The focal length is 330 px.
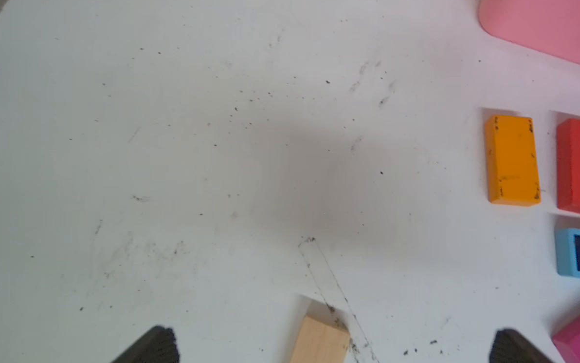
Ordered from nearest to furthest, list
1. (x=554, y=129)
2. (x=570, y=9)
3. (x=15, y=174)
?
(x=570, y=9), (x=554, y=129), (x=15, y=174)

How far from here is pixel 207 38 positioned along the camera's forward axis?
0.262m

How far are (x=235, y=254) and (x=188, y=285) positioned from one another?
0.033m

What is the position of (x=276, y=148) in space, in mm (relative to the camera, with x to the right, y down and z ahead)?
(-8, -22, 233)

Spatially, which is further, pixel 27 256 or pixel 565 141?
pixel 27 256

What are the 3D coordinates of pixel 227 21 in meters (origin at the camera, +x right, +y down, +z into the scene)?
(-0.048, -0.121, 0.264)

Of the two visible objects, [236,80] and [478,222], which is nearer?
[478,222]

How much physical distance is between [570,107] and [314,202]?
204 millimetres

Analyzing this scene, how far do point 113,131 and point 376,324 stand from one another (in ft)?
0.713

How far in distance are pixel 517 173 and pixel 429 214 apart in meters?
0.063

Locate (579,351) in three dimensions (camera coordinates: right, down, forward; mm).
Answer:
(165, 90, 169)

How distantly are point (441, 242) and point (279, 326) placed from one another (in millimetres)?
113

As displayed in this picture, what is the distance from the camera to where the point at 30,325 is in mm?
225

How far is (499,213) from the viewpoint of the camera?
203mm

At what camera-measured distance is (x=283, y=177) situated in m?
0.227

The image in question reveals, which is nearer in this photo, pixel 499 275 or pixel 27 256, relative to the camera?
pixel 499 275

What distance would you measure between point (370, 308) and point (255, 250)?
8.0cm

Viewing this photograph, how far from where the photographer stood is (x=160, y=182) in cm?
23.7

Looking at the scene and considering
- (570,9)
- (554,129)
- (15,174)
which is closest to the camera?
(570,9)

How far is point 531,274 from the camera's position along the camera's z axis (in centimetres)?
19.3

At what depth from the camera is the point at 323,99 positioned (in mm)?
238

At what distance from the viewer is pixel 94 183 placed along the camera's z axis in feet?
0.796

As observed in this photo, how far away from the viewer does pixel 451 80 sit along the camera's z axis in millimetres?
231
